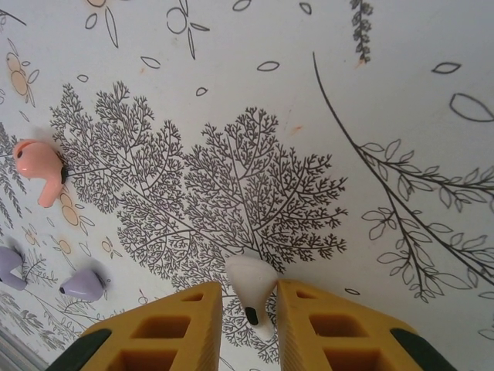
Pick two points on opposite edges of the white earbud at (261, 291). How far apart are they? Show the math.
True size: about 1.1 cm
Edge pixels: (241, 301), (275, 285)
Apparent size = sqrt((275 - 241)^2 + (301 - 285)^2) = 38 px
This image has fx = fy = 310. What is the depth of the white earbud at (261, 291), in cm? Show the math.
Depth = focal length * true size / apparent size = 310 * 1.1 / 38 = 9.0 cm
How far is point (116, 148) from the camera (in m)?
0.11
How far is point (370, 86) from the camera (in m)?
0.07
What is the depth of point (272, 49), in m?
0.07
